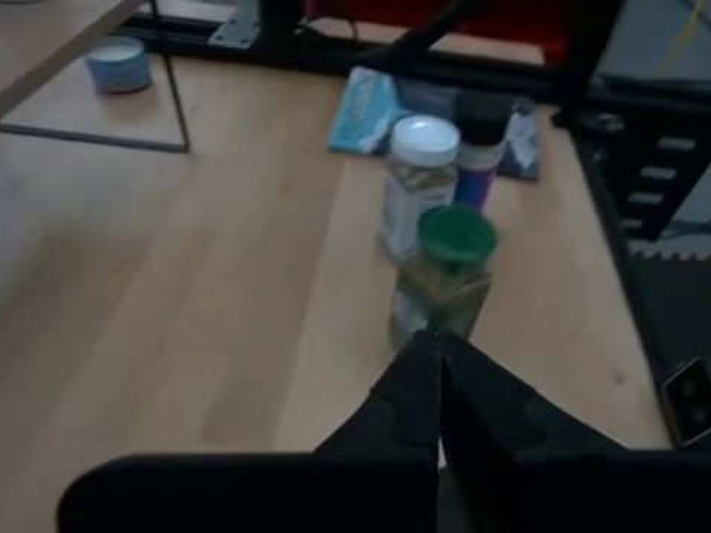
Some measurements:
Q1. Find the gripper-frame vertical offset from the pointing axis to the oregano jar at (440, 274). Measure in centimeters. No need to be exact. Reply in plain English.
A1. The TCP, moving up or down in the tool frame to center on the oregano jar at (440, 274), needs to go 3 cm down.

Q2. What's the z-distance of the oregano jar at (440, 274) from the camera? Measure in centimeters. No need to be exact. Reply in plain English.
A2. Along the camera's viewing axis, the oregano jar at (440, 274) is 26 cm out.

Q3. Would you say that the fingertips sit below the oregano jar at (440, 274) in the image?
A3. Yes.

